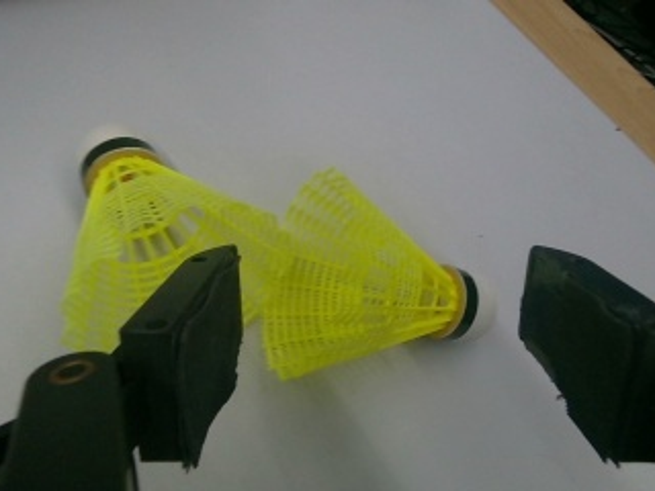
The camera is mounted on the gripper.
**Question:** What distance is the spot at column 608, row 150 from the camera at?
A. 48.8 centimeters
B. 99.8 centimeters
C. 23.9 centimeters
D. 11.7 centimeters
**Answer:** C. 23.9 centimeters

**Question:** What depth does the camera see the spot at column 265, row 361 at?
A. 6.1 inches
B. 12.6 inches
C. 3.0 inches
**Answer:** A. 6.1 inches

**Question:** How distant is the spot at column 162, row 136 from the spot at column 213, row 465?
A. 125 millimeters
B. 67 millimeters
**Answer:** A. 125 millimeters

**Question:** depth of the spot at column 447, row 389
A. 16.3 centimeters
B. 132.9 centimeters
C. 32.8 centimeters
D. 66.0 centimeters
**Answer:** A. 16.3 centimeters

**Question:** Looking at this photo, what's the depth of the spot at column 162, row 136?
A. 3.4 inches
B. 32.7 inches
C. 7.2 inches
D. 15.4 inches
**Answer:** C. 7.2 inches

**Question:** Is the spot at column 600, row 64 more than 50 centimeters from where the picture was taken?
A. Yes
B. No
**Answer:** B. No

